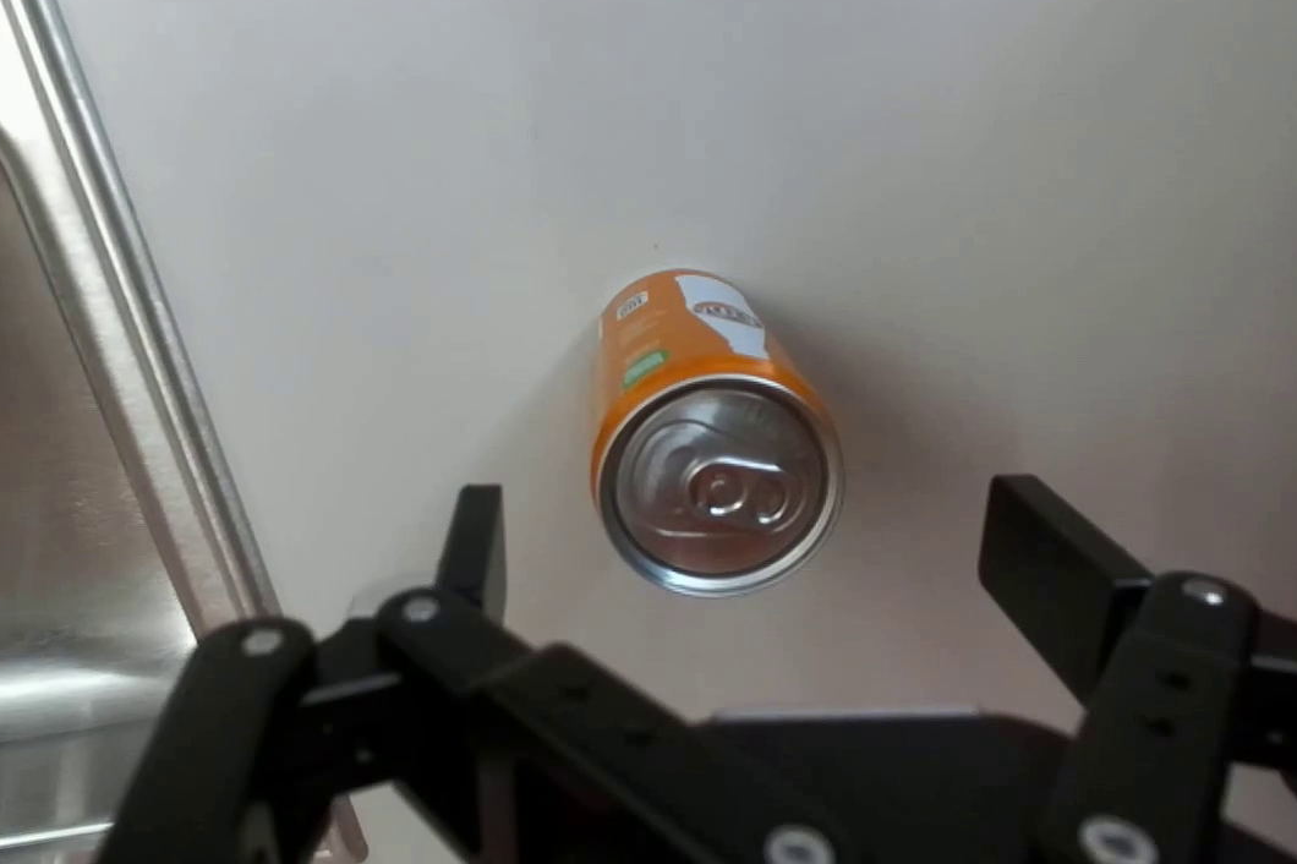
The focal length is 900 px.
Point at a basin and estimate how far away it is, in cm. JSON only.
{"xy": [21, 553], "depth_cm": 31.9}
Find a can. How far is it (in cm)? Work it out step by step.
Location: (717, 468)
Opposite edges: (597, 428), (837, 439)
Apparent span = √((837 - 597)² + (439 - 428)²) = 240 px
Physical span ≈ 5.0 cm
Depth = focal length · physical span / apparent span = 900 · 5.0 / 240 = 18.8 cm
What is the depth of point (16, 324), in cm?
28.7
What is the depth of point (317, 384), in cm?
29.2
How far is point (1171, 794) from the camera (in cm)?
7.6
